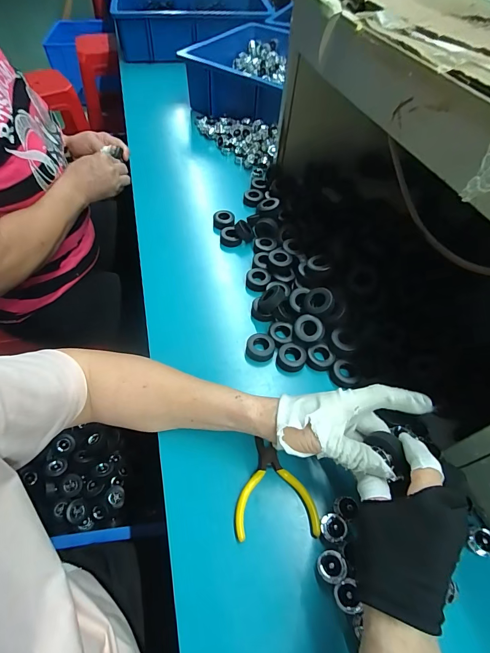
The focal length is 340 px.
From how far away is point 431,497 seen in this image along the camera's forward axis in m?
0.244

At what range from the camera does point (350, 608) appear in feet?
0.904

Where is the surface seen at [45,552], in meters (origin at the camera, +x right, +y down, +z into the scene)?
(-0.174, 0.196, 0.267)

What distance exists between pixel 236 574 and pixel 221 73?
90.6 cm

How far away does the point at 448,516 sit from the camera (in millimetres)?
233

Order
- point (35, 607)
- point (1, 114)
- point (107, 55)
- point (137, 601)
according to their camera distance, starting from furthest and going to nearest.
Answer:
1. point (107, 55)
2. point (1, 114)
3. point (137, 601)
4. point (35, 607)

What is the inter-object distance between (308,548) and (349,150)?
0.627 m

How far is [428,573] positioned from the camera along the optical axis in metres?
0.224

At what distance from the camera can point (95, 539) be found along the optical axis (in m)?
0.448

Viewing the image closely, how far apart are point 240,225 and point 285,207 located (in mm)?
106

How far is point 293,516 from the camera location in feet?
1.085

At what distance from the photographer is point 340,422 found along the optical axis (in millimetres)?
305

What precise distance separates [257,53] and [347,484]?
105.1cm

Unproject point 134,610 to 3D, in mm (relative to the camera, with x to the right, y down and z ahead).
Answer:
(-134, 341, 371)

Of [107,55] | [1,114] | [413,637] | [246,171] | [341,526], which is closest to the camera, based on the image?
[413,637]

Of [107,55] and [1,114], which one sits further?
[107,55]

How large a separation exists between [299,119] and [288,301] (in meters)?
0.348

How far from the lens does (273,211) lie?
57.0cm

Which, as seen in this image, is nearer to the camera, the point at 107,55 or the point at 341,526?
the point at 341,526

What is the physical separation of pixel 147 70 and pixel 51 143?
2.191 ft

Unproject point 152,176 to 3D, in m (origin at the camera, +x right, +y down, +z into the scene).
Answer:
(-0.197, -0.310, 0.714)

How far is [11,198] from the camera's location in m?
0.494

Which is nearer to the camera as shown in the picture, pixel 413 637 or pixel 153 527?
pixel 413 637
